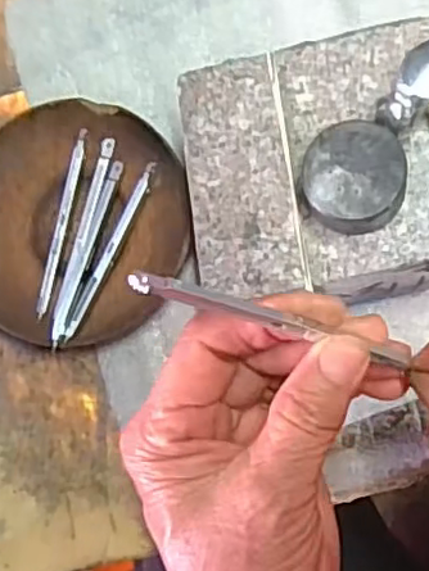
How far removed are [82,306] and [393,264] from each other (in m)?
0.150

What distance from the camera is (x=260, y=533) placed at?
0.709ft

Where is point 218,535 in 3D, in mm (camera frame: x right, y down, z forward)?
(1, 74, 220)

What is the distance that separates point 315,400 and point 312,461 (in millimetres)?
18

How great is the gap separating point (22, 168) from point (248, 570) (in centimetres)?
24.2

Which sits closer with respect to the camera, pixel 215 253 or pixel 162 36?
pixel 215 253

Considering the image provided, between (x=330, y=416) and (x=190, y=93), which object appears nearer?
(x=330, y=416)

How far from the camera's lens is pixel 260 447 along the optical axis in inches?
8.90

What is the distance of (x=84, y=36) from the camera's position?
15.80 inches

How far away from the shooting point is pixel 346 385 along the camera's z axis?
0.225m

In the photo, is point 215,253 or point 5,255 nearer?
point 215,253

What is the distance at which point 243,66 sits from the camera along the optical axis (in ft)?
1.045

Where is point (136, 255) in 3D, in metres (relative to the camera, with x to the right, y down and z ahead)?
(-0.036, -0.013, 0.368)

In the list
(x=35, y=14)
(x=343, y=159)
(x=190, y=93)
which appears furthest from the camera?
(x=35, y=14)

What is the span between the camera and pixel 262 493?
21.7 centimetres

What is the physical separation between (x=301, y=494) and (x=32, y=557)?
0.191m

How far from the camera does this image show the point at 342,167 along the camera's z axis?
280 millimetres

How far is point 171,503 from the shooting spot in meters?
0.230

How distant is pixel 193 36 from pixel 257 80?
0.088 m

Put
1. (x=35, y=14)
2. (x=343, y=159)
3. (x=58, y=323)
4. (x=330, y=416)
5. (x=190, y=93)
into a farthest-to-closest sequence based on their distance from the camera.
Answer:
(x=35, y=14) → (x=58, y=323) → (x=190, y=93) → (x=343, y=159) → (x=330, y=416)

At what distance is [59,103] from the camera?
0.382 meters

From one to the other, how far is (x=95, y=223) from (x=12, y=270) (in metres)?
0.048

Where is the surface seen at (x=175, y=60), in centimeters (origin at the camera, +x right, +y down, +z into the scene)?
(-1.8, -10.9, 38.9)
